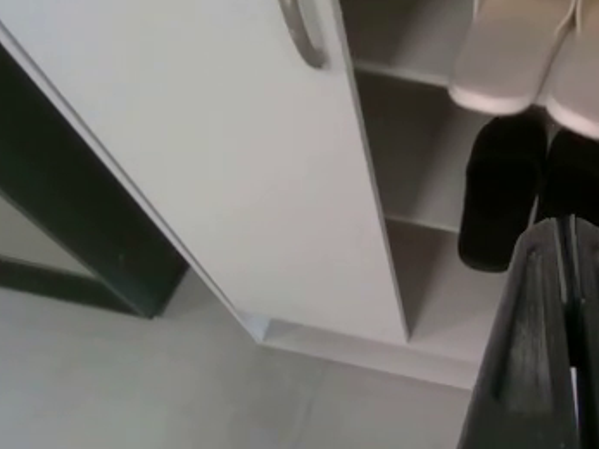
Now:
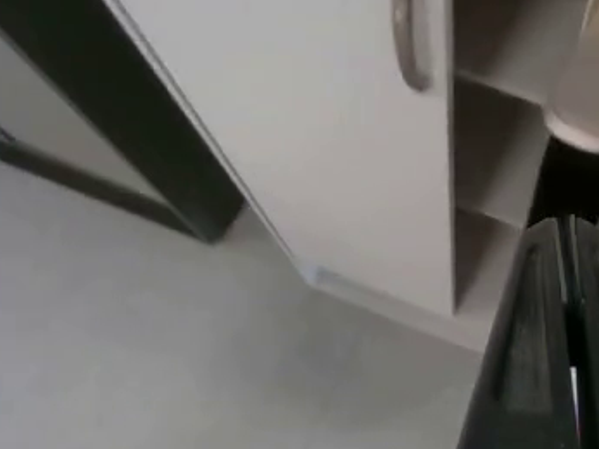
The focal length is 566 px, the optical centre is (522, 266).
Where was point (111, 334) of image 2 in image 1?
[51, 427]
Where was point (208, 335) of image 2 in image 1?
[157, 411]
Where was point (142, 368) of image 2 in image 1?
out of view
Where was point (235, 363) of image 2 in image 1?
[190, 434]
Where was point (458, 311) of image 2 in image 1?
[413, 338]
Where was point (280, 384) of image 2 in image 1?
[240, 447]
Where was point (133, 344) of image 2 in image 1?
[77, 433]
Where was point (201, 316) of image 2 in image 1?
[149, 393]
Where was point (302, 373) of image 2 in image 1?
[263, 433]
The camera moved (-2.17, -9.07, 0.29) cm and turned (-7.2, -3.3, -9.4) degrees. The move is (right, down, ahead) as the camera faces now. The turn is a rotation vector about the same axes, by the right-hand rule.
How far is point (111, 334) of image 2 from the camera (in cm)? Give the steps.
Same point in image 1: (51, 427)
Lens distortion: small
Without the rotation = (51, 427) rotated by (7.2, 3.3, 9.4) degrees = (99, 277)
Disparity in y = 277 - 334 = -57 px
Pixels from centre = 277 - 266 = 11 px
Depth = (focal length * move down - pixels from centre * move ahead) / disparity = (566 * (-9.07) - 11 * 0.29) / (-57) = (-5133.62 - 3.19) / (-57) = -5136.81 / (-57) = 90.1 cm
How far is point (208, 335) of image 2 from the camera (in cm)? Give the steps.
Same point in image 1: (157, 411)
Lens distortion: small
Without the rotation = (157, 411) rotated by (7.2, 3.3, 9.4) degrees = (195, 279)
Disparity in y = 279 - 335 = -56 px
Pixels from centre = 279 - 266 = 13 px
Depth = (focal length * move down - pixels from centre * move ahead) / disparity = (566 * (-9.07) - 13 * 0.29) / (-56) = (-5133.62 - 3.77) / (-56) = -5137.39 / (-56) = 91.7 cm
